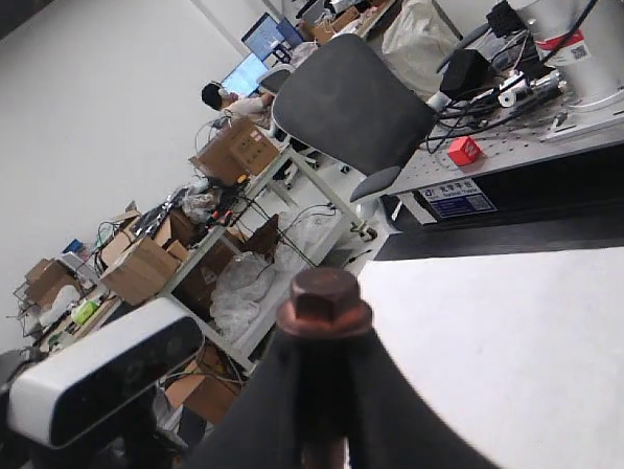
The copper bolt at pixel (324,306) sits 9.9 cm from the camera.
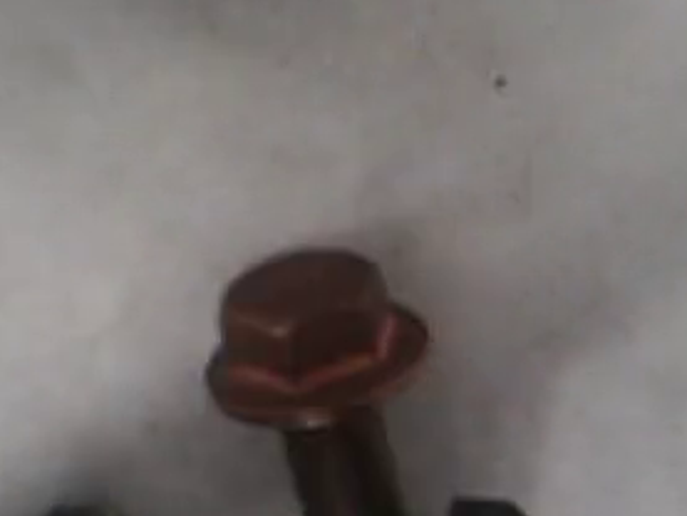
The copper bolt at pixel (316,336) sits 10.6 cm from the camera.
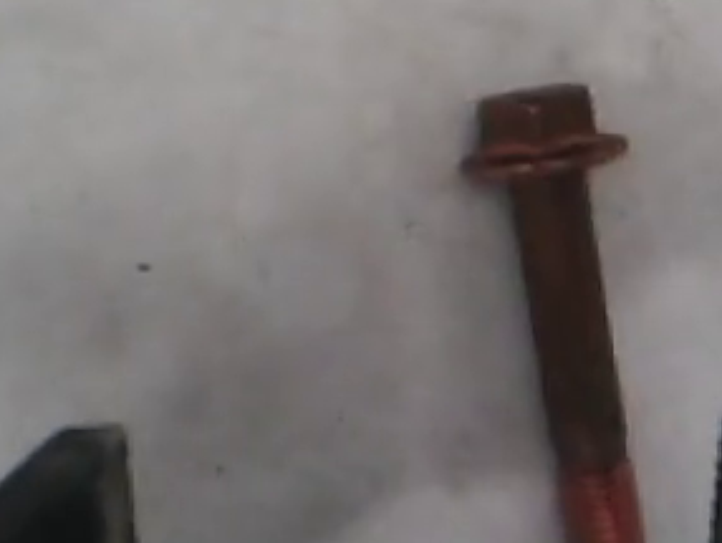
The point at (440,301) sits 15.7 cm from the camera.
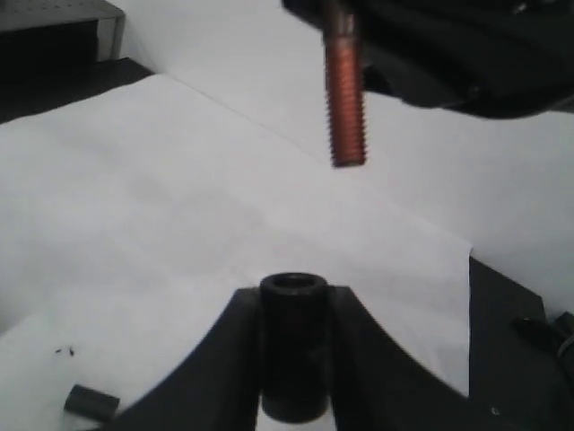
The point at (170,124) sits 65.6 cm from the camera.
